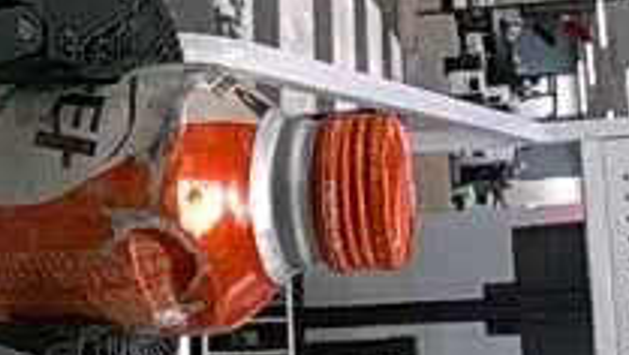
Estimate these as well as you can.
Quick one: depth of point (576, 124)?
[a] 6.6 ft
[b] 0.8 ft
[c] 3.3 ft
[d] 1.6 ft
d

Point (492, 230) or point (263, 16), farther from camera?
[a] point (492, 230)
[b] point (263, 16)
b

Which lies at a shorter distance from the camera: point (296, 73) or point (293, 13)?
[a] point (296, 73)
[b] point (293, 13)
a

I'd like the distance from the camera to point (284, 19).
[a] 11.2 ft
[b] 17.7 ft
a

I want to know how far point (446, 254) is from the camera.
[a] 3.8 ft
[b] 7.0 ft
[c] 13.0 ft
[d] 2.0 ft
b

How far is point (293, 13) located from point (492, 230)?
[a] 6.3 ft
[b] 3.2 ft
a

